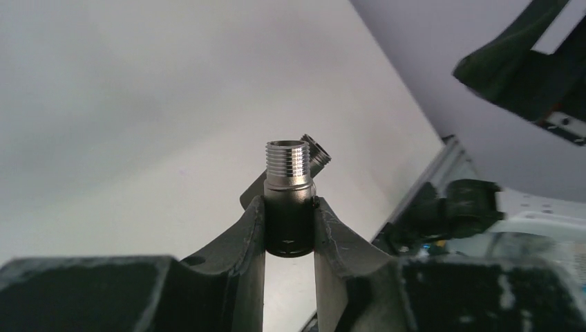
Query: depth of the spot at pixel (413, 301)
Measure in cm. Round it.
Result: 3
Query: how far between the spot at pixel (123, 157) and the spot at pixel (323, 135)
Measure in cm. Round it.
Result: 31
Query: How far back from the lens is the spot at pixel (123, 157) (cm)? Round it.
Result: 34
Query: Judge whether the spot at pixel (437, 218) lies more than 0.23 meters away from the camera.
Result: Yes.
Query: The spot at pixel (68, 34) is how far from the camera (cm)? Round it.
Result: 35
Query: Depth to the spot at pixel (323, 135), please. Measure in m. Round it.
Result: 0.52
